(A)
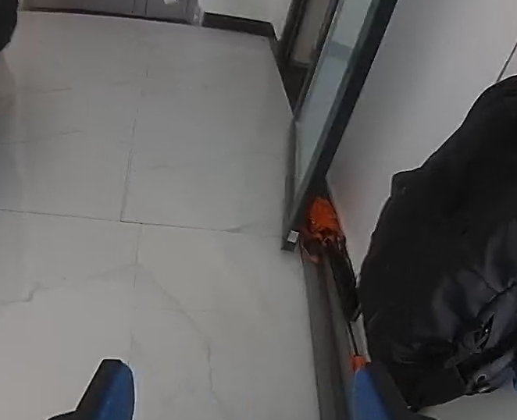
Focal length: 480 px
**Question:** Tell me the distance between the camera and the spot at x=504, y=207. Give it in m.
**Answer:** 0.43 meters.

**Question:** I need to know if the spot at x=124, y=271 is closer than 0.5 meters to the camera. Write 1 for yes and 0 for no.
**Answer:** 0

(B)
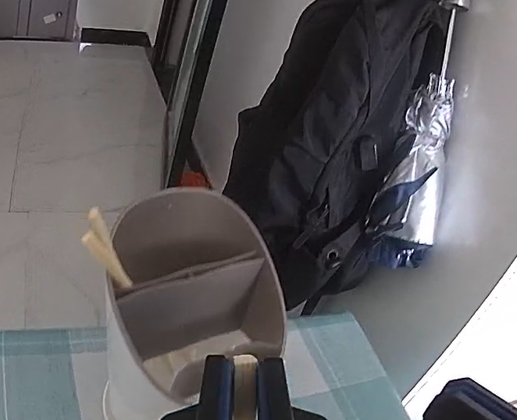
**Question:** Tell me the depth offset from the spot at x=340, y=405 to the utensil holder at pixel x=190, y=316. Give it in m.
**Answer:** -0.11 meters.

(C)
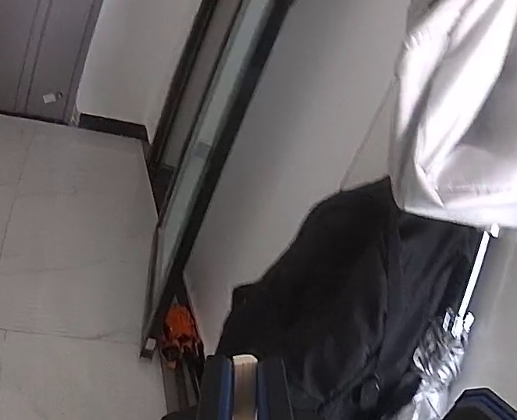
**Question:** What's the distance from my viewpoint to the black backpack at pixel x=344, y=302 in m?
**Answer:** 0.46 meters.

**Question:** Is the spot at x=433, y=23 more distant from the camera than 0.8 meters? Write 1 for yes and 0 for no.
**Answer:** 0

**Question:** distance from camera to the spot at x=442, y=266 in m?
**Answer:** 0.46 meters.

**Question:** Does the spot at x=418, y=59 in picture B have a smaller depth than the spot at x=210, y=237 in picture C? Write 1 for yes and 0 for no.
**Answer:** 1

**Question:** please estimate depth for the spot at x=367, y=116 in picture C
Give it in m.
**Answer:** 0.75 meters.

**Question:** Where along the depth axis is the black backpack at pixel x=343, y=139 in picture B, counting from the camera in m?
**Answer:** 0.52 meters.

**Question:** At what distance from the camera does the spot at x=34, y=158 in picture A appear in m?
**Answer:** 1.24 meters.

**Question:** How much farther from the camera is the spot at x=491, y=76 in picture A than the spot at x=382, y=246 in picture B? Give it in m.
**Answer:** 0.13 meters.

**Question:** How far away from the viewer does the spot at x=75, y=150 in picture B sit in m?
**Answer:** 1.42 meters.

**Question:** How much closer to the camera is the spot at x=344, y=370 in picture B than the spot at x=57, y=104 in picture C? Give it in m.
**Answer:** 1.77 meters.

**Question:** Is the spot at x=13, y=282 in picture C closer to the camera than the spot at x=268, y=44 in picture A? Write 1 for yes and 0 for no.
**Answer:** 1

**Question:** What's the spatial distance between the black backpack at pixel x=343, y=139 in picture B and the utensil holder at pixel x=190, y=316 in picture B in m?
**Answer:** 0.29 meters.

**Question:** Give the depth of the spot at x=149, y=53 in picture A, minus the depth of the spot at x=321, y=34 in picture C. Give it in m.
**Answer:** 0.98 meters.

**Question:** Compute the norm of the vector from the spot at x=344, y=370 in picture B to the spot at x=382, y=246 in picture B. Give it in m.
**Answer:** 0.17 meters.

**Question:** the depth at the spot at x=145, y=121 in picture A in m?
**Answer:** 1.50 meters.

